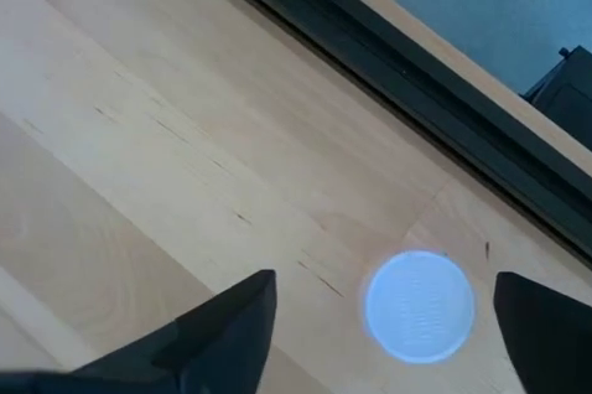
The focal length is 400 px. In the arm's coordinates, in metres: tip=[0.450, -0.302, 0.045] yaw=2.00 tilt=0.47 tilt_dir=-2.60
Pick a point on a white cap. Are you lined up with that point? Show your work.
White cap: at (420, 295)
Spot straight below the gripper: (389, 287)
Offset right in the picture ≈ 0.007 m
Offset up in the picture ≈ -0.001 m
Picture right, in the arm's axes = (cos(yaw), sin(yaw)) = (cos(2.00), sin(2.00)) = (-0.416, 0.909)
Picture up, in the arm's axes = (-sin(yaw), cos(yaw)) = (-0.909, -0.416)
Move = offset right × picture right + offset up × picture up = 0.007 × (-0.416, 0.909) + (-0.001) × (-0.909, -0.416) = (-0.002, 0.007) m
Target = tip + move = (0.450, -0.302) + (-0.002, 0.007) = (0.448, -0.295) m
Distance to move = √((-0.002)² + 0.007²) = 0.007 m
Lined up (within 0.02 m)? 0.007 < 0.02, so yes
